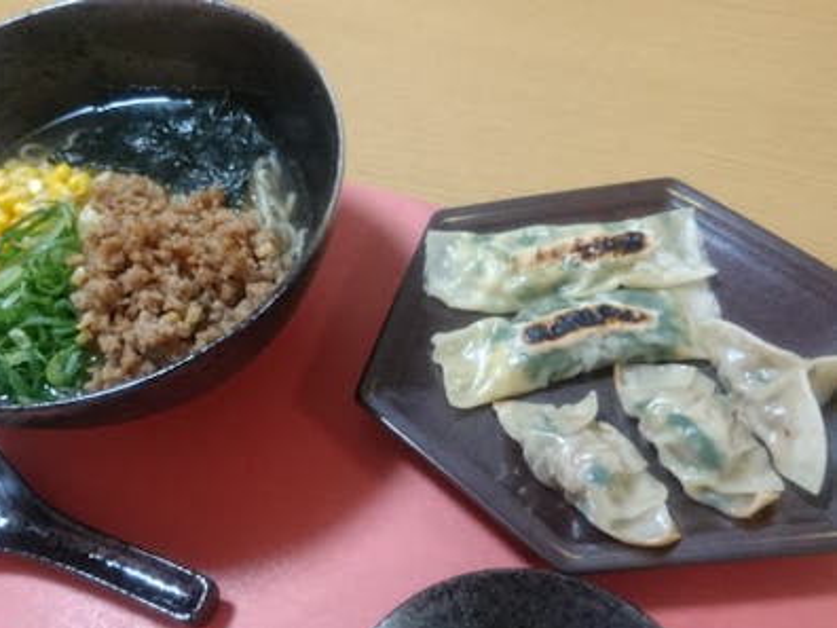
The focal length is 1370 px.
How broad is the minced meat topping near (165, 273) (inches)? 2.8
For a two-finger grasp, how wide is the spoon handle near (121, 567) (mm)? 16
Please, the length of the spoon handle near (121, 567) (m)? 0.066
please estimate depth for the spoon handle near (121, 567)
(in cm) 44.8
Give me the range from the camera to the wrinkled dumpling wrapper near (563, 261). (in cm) 50.5
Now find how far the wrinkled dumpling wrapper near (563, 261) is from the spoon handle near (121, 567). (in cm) 19.3
